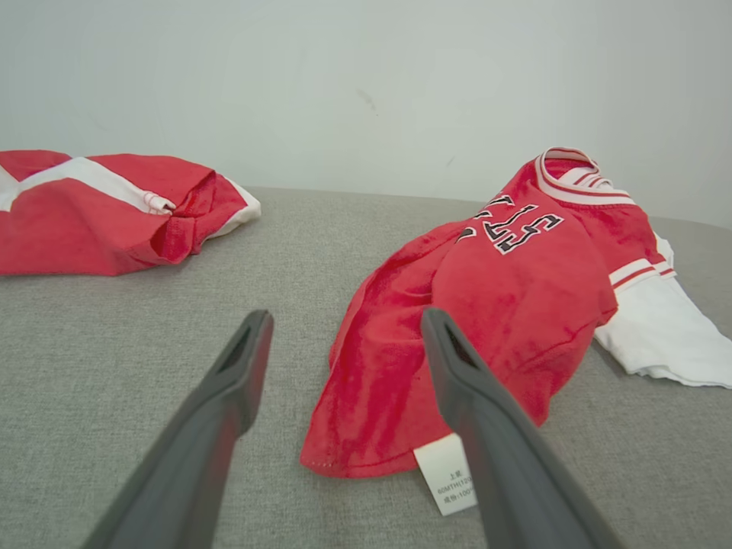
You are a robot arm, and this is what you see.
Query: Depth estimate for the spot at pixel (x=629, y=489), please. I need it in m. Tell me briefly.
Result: Around 0.187 metres.
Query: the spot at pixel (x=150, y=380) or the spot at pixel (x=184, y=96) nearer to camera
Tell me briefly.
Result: The spot at pixel (x=150, y=380) is in front.
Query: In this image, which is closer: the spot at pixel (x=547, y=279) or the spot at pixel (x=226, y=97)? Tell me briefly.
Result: It looks like the spot at pixel (x=547, y=279) is nearer.
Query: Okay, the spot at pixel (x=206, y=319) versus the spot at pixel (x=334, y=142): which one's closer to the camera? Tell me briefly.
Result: I'd say the spot at pixel (x=206, y=319).
